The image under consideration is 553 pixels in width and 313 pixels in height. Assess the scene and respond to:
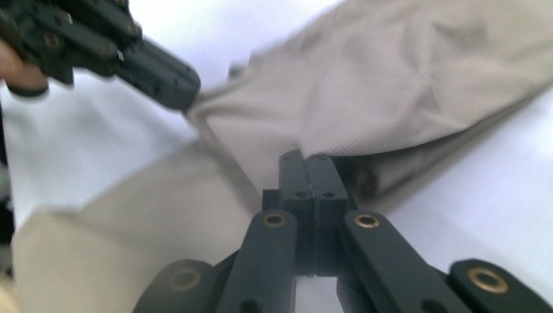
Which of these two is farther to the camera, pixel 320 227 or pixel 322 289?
pixel 322 289

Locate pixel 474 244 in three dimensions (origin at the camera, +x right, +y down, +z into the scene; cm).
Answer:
(9.3, 4.1, 13.3)

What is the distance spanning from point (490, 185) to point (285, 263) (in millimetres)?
143

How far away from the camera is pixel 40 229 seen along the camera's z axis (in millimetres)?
182

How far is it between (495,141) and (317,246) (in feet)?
0.453

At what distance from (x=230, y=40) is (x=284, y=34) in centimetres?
5.3

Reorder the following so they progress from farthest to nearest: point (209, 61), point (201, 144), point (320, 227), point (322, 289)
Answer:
point (209, 61) → point (201, 144) → point (322, 289) → point (320, 227)

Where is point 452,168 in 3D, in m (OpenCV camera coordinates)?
(0.093, 0.006, 0.151)

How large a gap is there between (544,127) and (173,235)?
21.9 cm

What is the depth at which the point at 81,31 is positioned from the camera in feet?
0.479

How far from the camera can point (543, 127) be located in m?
0.161

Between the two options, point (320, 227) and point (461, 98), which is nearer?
point (320, 227)

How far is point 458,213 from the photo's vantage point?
143mm

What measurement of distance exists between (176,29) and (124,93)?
0.318 ft

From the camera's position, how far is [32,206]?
19.6 cm

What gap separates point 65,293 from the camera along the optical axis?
0.155 m

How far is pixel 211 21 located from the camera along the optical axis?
299 millimetres

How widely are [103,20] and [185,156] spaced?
3.57 inches

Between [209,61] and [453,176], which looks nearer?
[453,176]

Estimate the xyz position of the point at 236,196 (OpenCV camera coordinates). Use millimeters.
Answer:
(-23, 23, 167)

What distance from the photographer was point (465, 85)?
0.542 ft

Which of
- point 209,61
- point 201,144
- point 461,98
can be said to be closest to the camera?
point 461,98

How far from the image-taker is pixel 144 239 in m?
0.166
